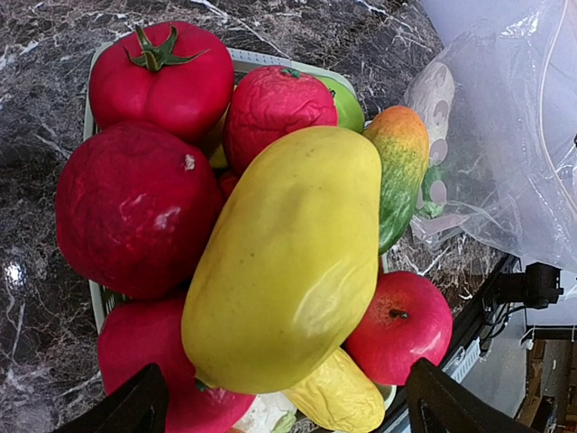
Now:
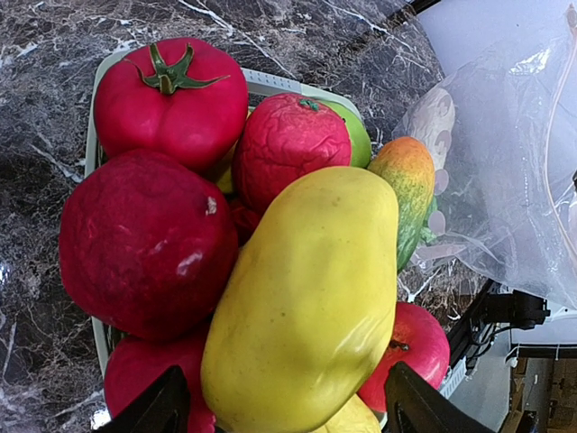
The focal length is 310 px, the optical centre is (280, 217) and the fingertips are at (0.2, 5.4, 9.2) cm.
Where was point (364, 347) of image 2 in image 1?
[340, 294]
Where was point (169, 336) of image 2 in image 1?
[154, 294]
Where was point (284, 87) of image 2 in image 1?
[274, 64]
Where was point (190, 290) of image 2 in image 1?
[170, 241]
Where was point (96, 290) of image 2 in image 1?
[84, 244]
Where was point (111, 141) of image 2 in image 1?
[103, 117]
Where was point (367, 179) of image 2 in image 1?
[344, 135]
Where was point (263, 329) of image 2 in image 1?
[234, 270]
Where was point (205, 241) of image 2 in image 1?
[183, 194]
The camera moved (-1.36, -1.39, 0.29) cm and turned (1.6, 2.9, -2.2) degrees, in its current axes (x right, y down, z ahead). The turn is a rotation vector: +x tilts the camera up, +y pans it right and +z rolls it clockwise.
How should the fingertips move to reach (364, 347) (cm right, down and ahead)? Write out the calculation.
In image 1: (340, 294)
Lens distortion: too large to triangulate
Estimated depth: about 8.5 cm
Right of the camera: about 2.5 cm
Down from the camera: about 3.9 cm
Offset = (right, down, depth) - fingertips = (2.5, 3.9, 8.5) - (0.2, 5.4, 9.2) = (2.3, -1.5, -0.7) cm
Between the fingers? maybe
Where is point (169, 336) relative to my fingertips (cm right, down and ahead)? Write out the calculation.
In image 1: (154, 294)
Lens distortion: significant, but it mostly cancels in the depth
Without the rotation = (154, 294) rotated by (-1.6, -2.9, 2.2) degrees = (131, 300)
Parallax in x = 131 - 169 = -38 px
Pixels from centre = 131 - 280 = -149 px
Depth = (focal length * move right - pixels from centre * move ahead) / parallax = (310 * (-1.36) - (-149) * 0.29) / (-38) = (-421.6 - (-43.21)) / (-38) = -378.39 / (-38) = 10.0 cm
Right of the camera: about -4.0 cm
Down from the camera: about 4.2 cm
Offset = (right, down, depth) - fingertips = (-4.0, 4.2, 10.0) - (0.2, 5.4, 9.2) = (-4.2, -1.2, 0.8) cm
Between the fingers? maybe
